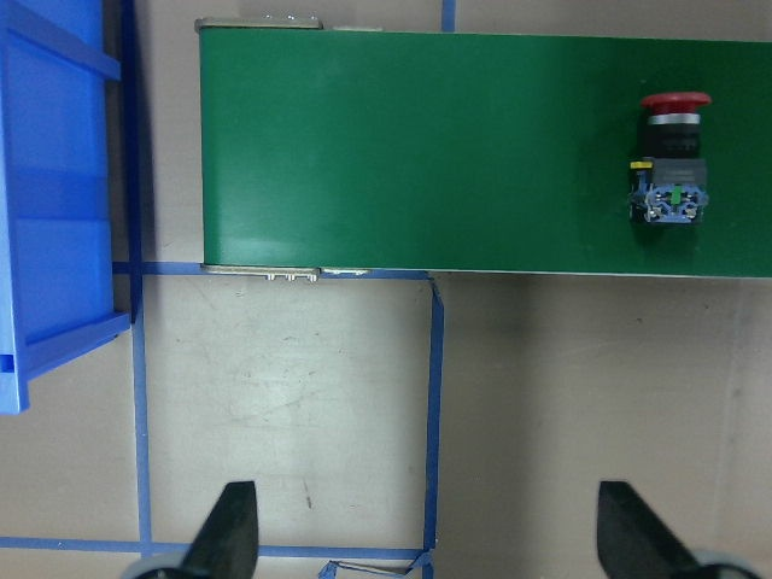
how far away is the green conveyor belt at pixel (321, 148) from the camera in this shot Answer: 365 millimeters
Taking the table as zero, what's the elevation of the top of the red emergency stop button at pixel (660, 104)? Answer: 83 millimeters
